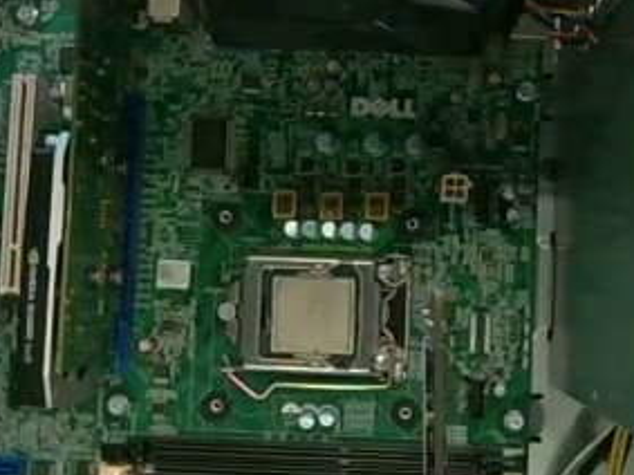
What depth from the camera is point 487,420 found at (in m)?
0.35

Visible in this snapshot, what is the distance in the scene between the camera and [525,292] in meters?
0.35

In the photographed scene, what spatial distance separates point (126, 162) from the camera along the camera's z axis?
1.132ft

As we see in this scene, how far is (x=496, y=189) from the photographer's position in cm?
35.3

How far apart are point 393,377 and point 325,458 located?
4.1 centimetres

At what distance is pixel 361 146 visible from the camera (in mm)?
357

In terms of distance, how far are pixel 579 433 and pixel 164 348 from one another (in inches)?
6.68

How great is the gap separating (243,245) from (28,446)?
11.6 centimetres

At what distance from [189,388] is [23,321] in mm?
85

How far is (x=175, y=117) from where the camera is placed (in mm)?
362

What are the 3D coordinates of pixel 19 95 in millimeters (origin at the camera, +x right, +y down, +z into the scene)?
(-114, -55, 349)

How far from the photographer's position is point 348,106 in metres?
0.36

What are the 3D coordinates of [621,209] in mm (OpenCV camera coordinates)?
(91, -8, 261)

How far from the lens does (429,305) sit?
350 mm

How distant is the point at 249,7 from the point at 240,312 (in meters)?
0.13

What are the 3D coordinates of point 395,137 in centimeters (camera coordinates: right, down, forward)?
(3.2, -4.0, 35.6)

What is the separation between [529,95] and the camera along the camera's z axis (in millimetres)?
353
